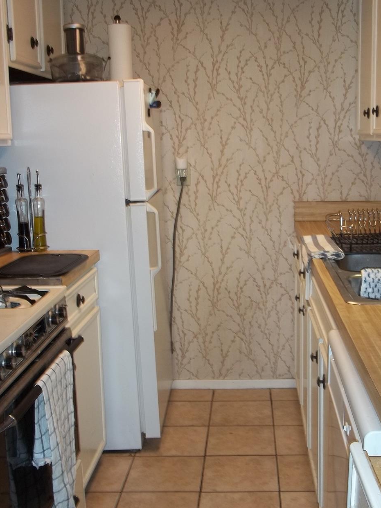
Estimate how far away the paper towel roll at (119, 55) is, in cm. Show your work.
Edge pixels: (119, 22), (121, 82)
Actual span: about 27.2 cm
Apparent span = sqrt((121 - 119)^2 + (82 - 22)^2) = 60 px
Focal length: about 650 px
Depth = focal length * actual span / apparent span = 650 * 27.2 / 60 = 294.7 cm
